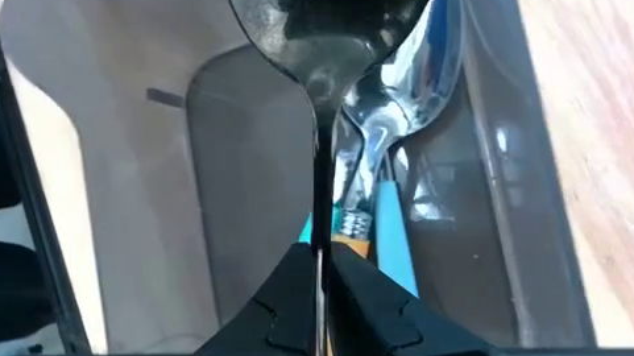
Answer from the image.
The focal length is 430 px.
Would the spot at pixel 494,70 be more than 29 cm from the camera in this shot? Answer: No
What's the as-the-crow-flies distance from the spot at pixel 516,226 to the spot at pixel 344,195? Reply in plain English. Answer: The distance is about 5.9 cm.
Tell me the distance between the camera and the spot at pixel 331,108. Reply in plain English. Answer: It's roughly 9.3 cm from the lens.
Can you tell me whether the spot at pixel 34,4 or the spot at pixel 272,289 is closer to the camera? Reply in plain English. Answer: The spot at pixel 272,289 is closest.
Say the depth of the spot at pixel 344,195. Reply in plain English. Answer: About 14.5 cm.
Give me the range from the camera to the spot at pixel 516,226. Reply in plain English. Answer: Approximately 14.9 cm.
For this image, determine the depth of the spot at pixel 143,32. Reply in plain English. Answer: 21.1 cm, roughly.
